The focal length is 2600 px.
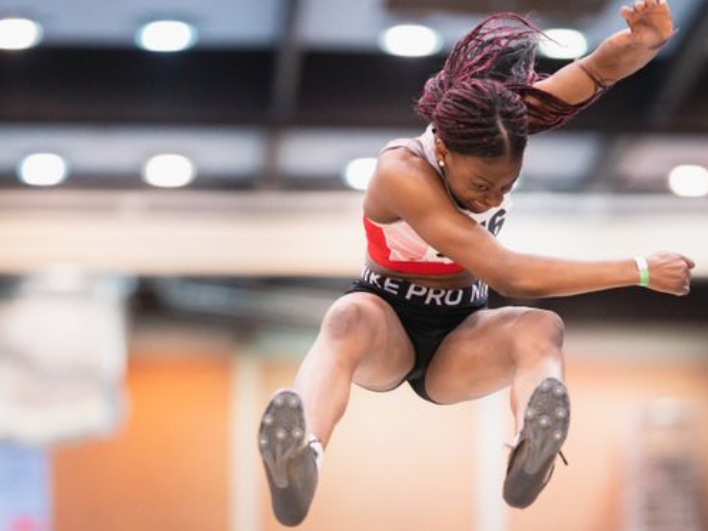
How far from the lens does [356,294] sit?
5.86 meters

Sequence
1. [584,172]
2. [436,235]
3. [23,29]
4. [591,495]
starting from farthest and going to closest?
[591,495] > [584,172] > [23,29] > [436,235]

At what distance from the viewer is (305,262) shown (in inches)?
579

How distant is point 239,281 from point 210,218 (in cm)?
164

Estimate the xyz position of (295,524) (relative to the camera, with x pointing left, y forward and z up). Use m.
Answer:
(0.12, 5.43, -0.54)

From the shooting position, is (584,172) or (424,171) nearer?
(424,171)

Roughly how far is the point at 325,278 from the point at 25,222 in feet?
6.97

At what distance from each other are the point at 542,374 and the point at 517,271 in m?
0.25

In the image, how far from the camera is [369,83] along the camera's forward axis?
1287 centimetres

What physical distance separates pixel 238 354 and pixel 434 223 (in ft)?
41.6

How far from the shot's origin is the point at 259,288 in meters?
16.9

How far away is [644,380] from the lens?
1802 centimetres

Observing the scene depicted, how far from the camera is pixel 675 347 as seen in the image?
18092mm

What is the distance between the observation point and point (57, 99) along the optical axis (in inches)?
502

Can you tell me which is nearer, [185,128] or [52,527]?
[185,128]

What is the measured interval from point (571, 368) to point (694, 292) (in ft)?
4.01

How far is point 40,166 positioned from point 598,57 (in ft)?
28.8

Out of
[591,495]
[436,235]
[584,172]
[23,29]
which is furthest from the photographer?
[591,495]

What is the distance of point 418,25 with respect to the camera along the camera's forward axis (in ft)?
38.9

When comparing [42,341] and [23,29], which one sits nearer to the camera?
[23,29]

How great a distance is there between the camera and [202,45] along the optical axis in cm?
1260

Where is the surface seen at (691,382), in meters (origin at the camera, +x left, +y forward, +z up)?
(-2.34, 17.98, -0.81)

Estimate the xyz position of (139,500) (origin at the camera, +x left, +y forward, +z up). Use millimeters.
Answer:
(1438, 17437, -1573)
